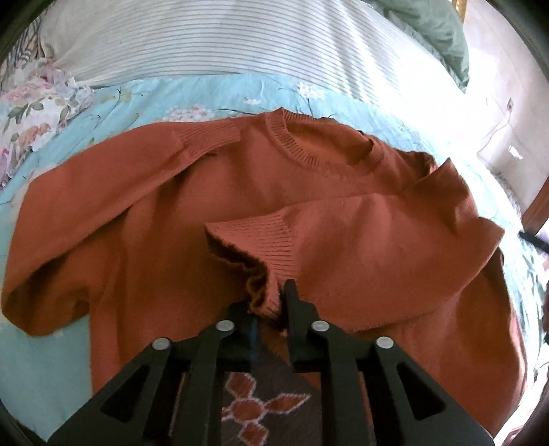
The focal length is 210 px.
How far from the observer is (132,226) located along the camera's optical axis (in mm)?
138

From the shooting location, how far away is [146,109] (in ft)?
0.73

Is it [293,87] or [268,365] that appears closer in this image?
[268,365]

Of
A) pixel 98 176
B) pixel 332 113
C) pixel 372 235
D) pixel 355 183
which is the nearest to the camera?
pixel 98 176

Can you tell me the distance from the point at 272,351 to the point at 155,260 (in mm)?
103

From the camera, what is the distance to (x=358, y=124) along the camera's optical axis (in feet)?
1.05

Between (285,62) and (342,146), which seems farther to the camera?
(285,62)

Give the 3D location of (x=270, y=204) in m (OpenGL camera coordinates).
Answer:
(0.000, 0.021, -0.175)

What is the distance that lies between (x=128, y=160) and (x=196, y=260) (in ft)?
0.36

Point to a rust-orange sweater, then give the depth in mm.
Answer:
(154, 223), 151 mm

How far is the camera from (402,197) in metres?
0.23

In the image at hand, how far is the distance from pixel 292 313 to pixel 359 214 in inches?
5.57

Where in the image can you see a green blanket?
[443,31]

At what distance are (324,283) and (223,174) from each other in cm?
12.5

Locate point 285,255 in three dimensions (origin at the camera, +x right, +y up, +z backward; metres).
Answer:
(0.010, -0.017, -0.144)

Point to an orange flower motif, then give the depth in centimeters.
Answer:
(254, 408), 8.9 centimeters

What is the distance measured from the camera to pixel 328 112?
0.31 meters

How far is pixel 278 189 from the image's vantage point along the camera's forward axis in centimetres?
18.6

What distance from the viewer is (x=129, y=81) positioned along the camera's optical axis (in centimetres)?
25.3

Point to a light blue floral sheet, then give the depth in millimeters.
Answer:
(154,98), 238 millimeters

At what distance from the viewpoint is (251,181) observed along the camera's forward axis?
7.27 inches
